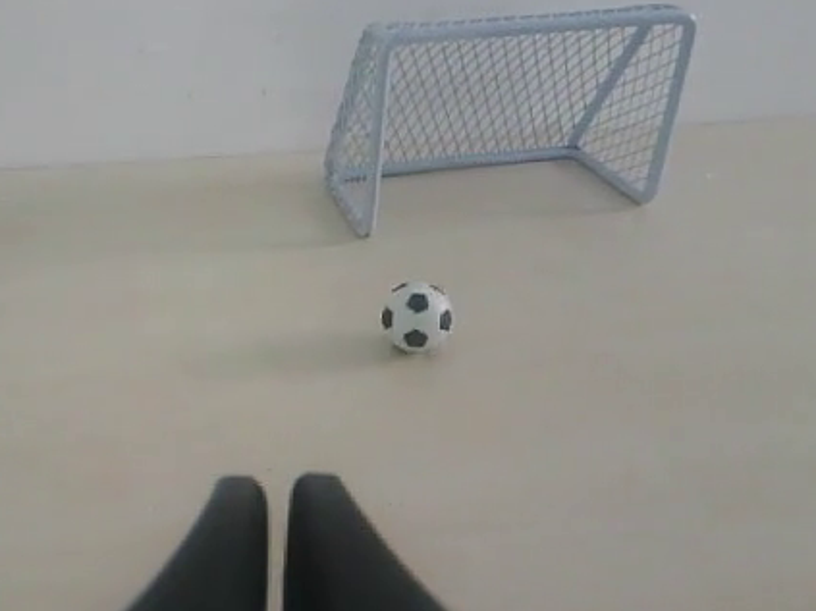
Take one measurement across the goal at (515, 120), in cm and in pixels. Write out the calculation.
Real size ≈ 21.5 cm
Opposite edges: (331, 133), (677, 110)
Size in the image = √((677 − 331)² + (133 − 110)²) = 347 px
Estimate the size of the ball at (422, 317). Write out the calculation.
Real size ≈ 3.7 cm
Opposite edges: (380, 317), (454, 317)
Size in the image = 454 − 380 = 74 px
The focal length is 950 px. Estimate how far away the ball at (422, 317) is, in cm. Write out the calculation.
Distance = focal length × real size / size in the image = 950 × 3.7 / 74 = 47.5 cm
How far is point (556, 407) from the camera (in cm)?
44.2
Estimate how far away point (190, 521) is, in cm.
37.7
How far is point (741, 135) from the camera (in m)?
0.735
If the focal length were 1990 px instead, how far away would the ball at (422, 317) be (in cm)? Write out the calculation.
Distance = focal length × real size / size in the image = 1990 × 3.7 / 74 = 99.5 cm
